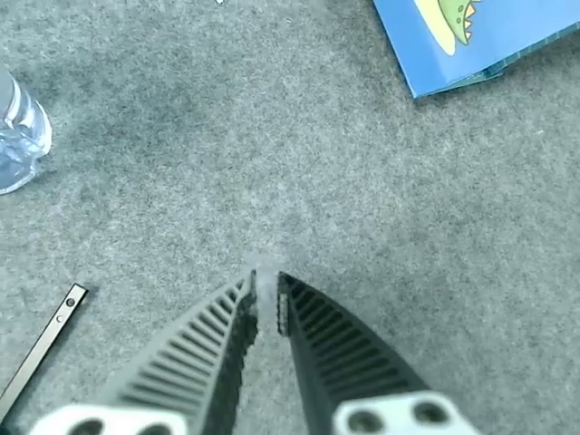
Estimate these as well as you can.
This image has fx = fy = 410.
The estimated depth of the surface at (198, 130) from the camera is 23.1 cm.
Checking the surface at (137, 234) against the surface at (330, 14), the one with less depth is the surface at (137, 234).
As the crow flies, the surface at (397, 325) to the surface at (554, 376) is 10.4 cm.
